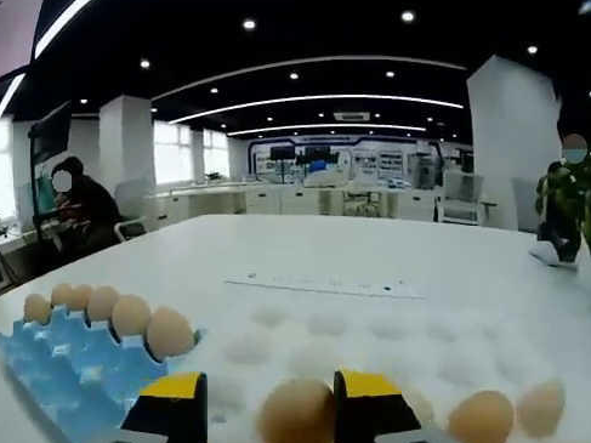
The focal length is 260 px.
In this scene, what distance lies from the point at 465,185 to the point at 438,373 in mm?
2859

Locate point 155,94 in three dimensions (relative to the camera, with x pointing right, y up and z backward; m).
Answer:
(-2.465, 2.468, -3.813)

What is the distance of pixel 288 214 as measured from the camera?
2.652 meters

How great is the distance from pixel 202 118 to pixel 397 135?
486.8 cm

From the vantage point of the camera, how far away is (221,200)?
360.6cm

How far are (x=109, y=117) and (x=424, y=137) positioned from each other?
22.813ft

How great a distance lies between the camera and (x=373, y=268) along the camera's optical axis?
0.411 meters

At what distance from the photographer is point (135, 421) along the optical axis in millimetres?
48

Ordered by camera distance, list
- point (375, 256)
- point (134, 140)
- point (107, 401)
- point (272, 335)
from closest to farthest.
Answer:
point (107, 401)
point (272, 335)
point (375, 256)
point (134, 140)

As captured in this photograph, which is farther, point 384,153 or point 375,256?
point 384,153

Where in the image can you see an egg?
(297, 415)

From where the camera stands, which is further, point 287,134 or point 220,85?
point 287,134

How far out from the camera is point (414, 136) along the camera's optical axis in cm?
594.2

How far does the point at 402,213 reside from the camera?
241.2 cm

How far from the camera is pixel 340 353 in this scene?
0.546ft

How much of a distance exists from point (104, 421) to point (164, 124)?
6590 millimetres

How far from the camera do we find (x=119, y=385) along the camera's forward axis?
0.111 meters

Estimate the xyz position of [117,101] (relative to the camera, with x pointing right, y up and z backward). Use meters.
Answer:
(-2.835, 2.132, -3.148)
